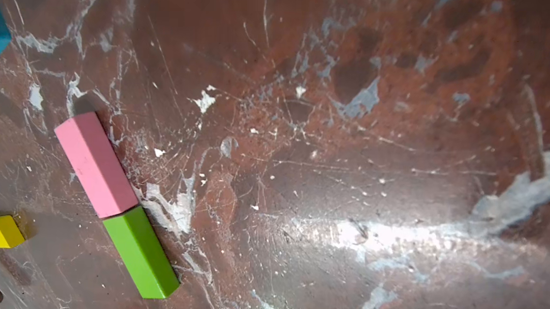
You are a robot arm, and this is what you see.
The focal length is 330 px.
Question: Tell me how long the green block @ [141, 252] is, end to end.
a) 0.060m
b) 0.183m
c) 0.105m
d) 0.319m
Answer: a

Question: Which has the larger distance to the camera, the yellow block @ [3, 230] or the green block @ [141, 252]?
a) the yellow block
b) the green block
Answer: a

